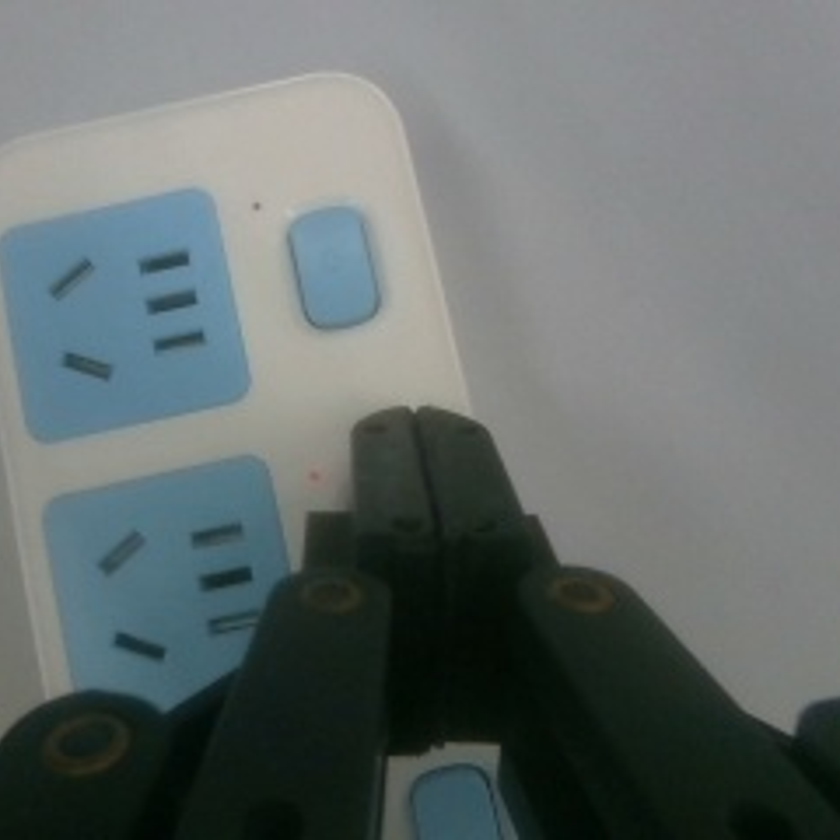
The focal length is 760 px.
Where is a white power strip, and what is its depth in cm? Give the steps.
Location: (208, 292)
Edges: (6, 441), (454, 345)
Span in the image = √((454 − 6)² + (441 − 345)²) = 458 px
Physical span ≈ 6.8 cm
Depth = focal length × physical span / span in the image = 760 × 6.8 / 458 = 11.3 cm
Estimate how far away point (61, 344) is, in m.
0.11
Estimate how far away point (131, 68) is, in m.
0.15
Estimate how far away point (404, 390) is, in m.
0.11
